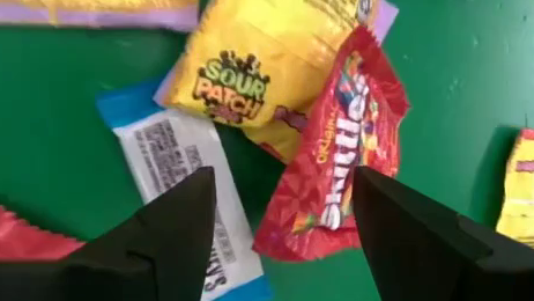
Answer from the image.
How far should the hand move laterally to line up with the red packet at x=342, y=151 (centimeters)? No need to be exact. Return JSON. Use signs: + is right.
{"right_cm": 2}
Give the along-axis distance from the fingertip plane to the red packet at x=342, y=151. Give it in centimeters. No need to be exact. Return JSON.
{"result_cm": 2}
